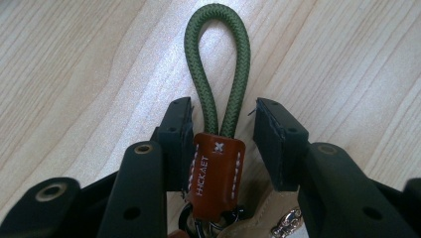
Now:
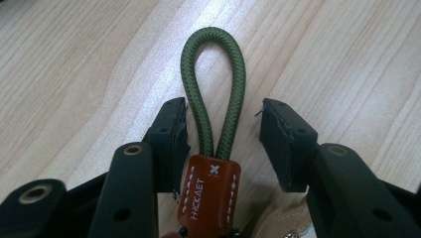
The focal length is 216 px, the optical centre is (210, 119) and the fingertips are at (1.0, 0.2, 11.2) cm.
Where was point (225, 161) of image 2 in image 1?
[230, 139]
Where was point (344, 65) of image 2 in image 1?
[344, 56]
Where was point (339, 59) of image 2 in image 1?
[339, 50]
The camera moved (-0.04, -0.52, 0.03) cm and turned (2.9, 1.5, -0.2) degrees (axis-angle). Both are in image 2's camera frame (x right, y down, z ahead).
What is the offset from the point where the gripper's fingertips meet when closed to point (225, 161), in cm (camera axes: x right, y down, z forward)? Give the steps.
In image 1: (230, 139)
Lens distortion: small
Corrected for the turn = (230, 139) rotated by (-2.9, -1.5, 0.2) degrees = (224, 150)
Disparity in y = 150 − 161 = -11 px
Pixels from centre = 150 − 119 = 31 px
Depth = (focal length × move down − pixels from centre × move ahead) ÷ disparity = (216 × (-0.52) − 31 × 0.03) ÷ (-11) = (-112.32 − 0.93) ÷ (-11) = -113.25 ÷ (-11) = 10.3 cm
Right of the camera = (x − centre x) × depth ÷ focal length = (225 − 210) × 10.3 ÷ 216 = 0.7 cm
Down from the camera = (y − centre y) × depth ÷ focal length = (161 − 119) × 10.3 ÷ 216 = 2.0 cm
From the fingertips = (right, down, depth) − fingertips = (0.7, 2.0, 10.3) − (1.0, 0.2, 11.2) = (-0.3, 1.8, -0.9) cm
Would closing now pinch that exact spot? maybe
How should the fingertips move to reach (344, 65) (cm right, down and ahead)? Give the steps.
In image 1: (344, 56)
Lens distortion: small
Corrected for the turn = (344, 56) rotated by (-2.9, -1.5, 0.2) degrees = (335, 69)
Disparity in x = 335 − 344 = -9 px, too small to triangulate
Depth by eye ≈ 11.8 cm
Right of the camera = (x − centre x) × depth ÷ focal length = (344 − 210) × 11.8 ÷ 216 = 7.3 cm
Down from the camera = (y − centre y) × depth ÷ focal length = (65 − 119) × 11.8 ÷ 216 = -3.0 cm
From the fingertips = (right, down, depth) − fingertips = (7.3, -3.0, 11.8) − (1.0, 0.2, 11.2) = (6.3, -3.2, 0.6) cm
Would closing now pinch that exact spot? no
